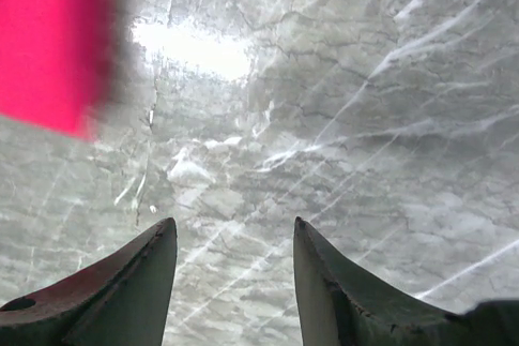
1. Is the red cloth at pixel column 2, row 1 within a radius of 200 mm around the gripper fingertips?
yes
